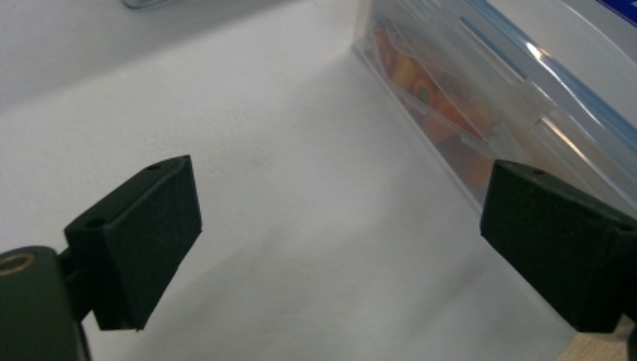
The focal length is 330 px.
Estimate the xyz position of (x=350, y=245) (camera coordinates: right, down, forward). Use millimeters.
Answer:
(13, 26, 130)

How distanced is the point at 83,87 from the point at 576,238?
0.206m

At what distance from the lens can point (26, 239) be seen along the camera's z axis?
12.3 cm

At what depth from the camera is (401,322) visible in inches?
4.58

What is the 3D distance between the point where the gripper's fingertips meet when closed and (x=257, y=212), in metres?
0.044

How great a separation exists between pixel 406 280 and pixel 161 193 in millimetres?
92

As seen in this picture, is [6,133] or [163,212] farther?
[6,133]

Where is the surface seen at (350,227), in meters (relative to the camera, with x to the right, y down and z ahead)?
(0.013, 0.019, 0.134)

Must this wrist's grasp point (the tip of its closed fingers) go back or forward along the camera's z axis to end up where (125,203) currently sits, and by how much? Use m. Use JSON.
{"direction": "back", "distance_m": 0.043}

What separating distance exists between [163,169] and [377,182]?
0.091m

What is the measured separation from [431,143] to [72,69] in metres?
0.188

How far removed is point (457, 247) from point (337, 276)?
5.1 centimetres

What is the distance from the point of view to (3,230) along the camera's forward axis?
0.408ft

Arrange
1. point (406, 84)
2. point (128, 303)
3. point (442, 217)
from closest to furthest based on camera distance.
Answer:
point (128, 303), point (442, 217), point (406, 84)

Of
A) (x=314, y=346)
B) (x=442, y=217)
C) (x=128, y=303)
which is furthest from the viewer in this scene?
(x=442, y=217)

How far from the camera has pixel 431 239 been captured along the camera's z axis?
13.3 centimetres

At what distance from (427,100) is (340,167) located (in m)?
0.055

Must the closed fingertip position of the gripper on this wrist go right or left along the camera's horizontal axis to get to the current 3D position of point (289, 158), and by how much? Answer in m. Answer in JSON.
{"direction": "left", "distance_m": 0.023}

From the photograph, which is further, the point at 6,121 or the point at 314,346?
the point at 6,121

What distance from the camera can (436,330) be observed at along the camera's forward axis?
116 mm

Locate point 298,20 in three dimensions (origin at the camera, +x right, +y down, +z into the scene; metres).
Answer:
(-0.013, -0.100, 0.202)

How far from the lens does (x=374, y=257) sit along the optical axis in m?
0.128

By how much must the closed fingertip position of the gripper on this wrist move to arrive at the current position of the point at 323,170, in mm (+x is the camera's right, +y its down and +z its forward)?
(-8, -6, 36)

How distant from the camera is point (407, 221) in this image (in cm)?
13.7

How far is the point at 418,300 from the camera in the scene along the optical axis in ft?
0.396

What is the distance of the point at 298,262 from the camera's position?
125 mm
